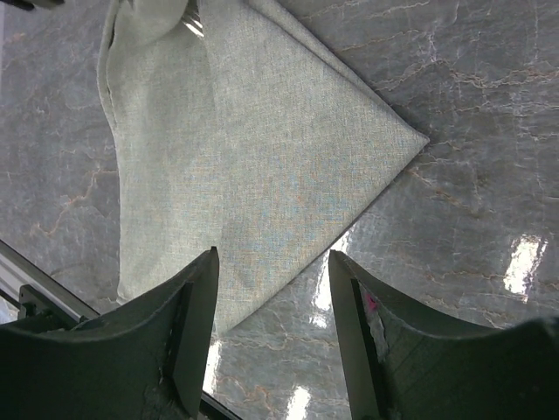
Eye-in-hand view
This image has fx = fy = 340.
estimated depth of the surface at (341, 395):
26.3 cm
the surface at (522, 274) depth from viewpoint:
19.9 cm
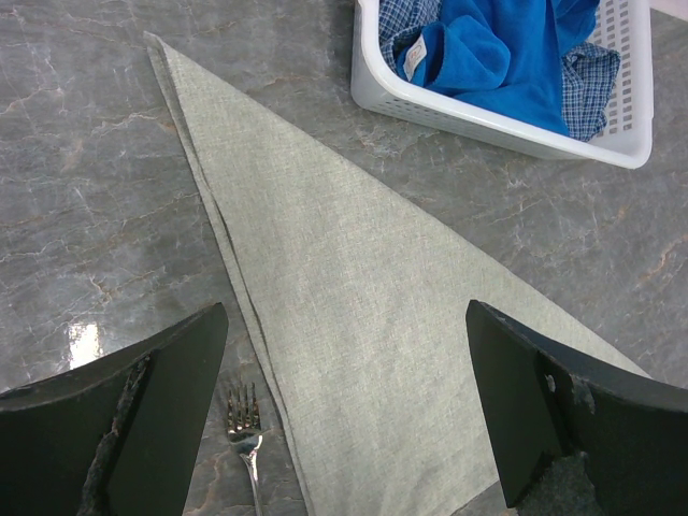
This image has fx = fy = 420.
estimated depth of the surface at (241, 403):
34.0 cm
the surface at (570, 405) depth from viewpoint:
8.0 cm
